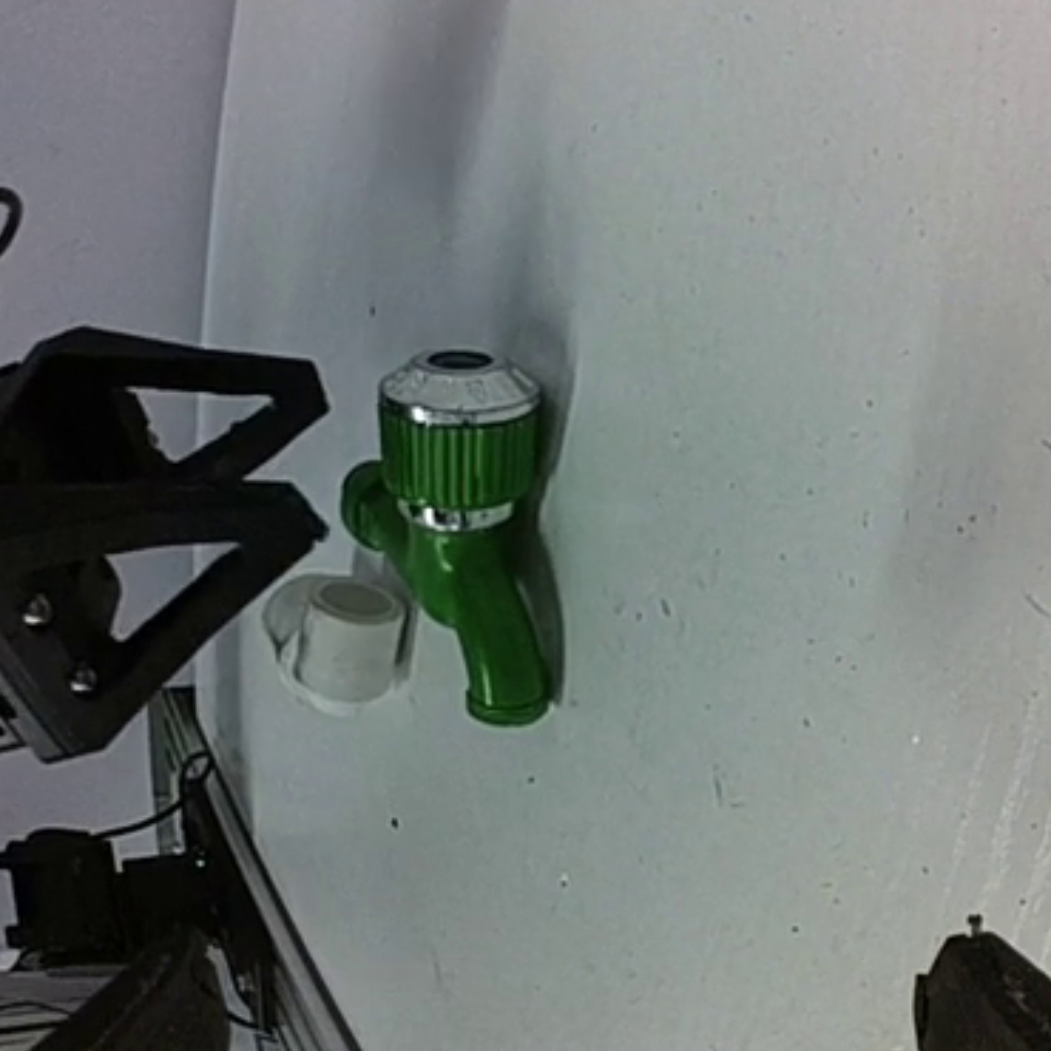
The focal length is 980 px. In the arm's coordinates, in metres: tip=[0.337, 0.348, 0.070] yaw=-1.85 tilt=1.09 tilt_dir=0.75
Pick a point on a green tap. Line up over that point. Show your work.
Green tap: pixel (430, 507)
Spot straight below the gripper: (996, 852)
Offset right in the picture ~ -0.135 m
Offset up in the picture ~ 0.054 m
Picture right, in the arm's axes = (cos(yaw), sin(yaw)) = (cos(-1.85), sin(-1.85)) = (-0.276, -0.961)
Picture up, in the arm's axes = (-sin(yaw), cos(yaw)) = (0.961, -0.276)
Move = offset right * picture right + offset up * picture up = -0.135 * (-0.276, -0.961) + 0.054 * (0.961, -0.276) = (0.089, 0.115) m
Target = tip + move = (0.337, 0.348) + (0.089, 0.115) = (0.426, 0.463) m
Length of the move = sqrt(0.089**2 + 0.115**2) = 0.145 m
Lined up already (within 0.02 m)? 0.145 >= 0.02, so no
